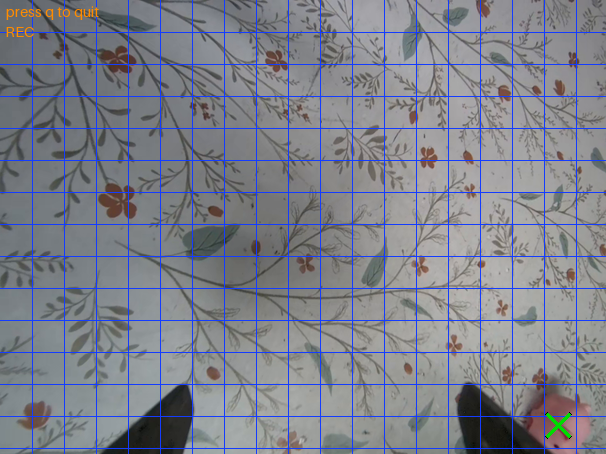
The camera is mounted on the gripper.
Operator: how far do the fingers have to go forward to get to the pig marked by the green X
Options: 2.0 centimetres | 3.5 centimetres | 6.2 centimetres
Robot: 6.2 centimetres
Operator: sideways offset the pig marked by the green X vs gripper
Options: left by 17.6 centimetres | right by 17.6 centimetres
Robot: right by 17.6 centimetres
